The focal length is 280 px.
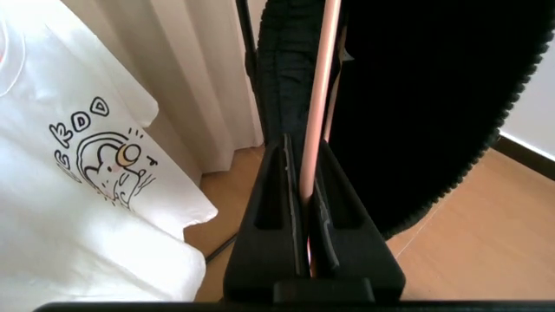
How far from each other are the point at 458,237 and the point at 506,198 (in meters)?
0.304

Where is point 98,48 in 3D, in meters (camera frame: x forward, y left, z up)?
(0.461, 0.287, 0.171)

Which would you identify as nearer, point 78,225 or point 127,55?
point 78,225

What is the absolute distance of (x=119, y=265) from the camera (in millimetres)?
495

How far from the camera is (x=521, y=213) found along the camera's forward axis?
115.0 centimetres

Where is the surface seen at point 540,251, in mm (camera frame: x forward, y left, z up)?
(1058, -997, -370)

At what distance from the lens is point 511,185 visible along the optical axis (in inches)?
48.42

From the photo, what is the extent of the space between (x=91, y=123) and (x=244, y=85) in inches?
27.86

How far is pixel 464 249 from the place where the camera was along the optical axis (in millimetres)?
1084

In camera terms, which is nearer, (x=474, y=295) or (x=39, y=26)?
(x=39, y=26)

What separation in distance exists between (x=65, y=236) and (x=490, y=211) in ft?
4.667

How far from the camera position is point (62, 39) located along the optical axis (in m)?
0.399

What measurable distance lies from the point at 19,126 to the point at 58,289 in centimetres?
20.6

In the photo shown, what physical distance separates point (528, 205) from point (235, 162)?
1287 mm

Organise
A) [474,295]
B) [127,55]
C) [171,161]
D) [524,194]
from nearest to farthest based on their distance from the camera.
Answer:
[171,161] < [127,55] < [474,295] < [524,194]

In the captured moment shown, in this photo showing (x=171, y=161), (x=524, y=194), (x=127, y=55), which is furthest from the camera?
(x=524, y=194)

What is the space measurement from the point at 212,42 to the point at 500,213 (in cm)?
131.1

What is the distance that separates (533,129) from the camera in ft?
3.862

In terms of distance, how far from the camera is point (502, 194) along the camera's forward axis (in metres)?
1.206

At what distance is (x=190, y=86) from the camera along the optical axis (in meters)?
0.914

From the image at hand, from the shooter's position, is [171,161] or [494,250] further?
[494,250]

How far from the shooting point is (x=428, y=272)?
1.041 metres

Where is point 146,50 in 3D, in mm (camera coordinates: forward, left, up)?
(791, 356, 288)
